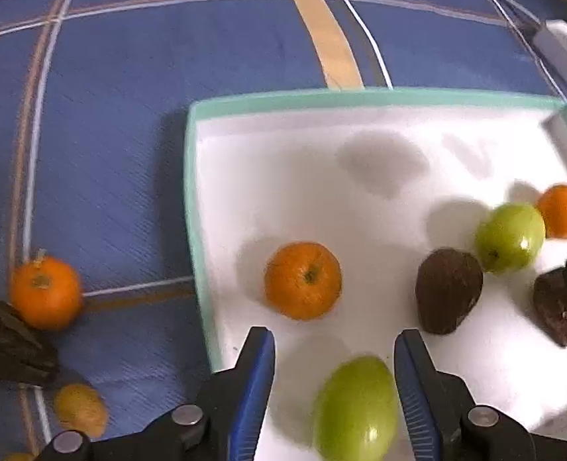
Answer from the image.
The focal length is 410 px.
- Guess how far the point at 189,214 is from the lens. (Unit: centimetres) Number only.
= 17.9
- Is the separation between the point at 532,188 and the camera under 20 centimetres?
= No.
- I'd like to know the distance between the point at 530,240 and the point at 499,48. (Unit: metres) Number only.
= 0.231
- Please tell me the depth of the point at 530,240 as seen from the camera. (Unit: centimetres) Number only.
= 19.2
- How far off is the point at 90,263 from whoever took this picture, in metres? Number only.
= 0.193
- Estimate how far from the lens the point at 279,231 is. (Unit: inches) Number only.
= 8.3
